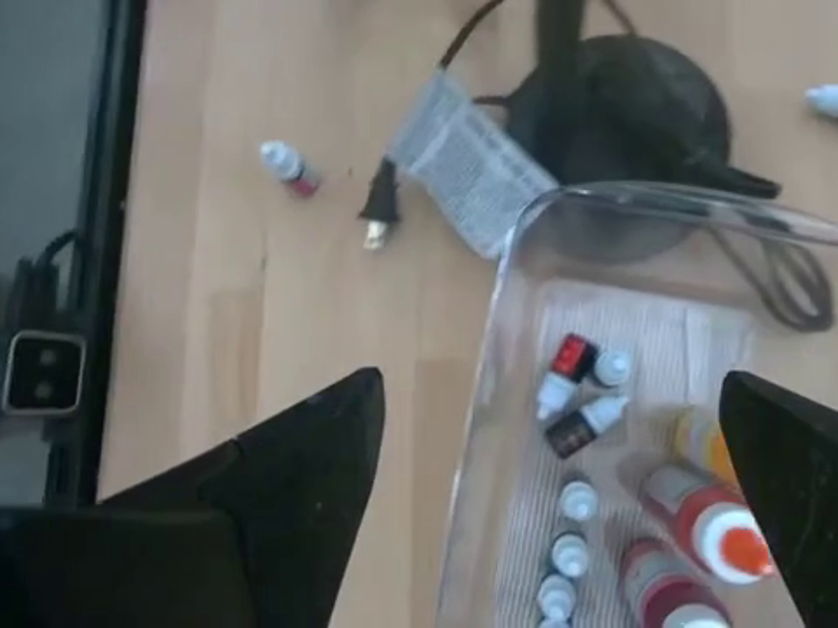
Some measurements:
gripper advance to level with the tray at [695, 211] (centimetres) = 13.7
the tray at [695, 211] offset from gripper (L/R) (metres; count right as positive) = 0.070
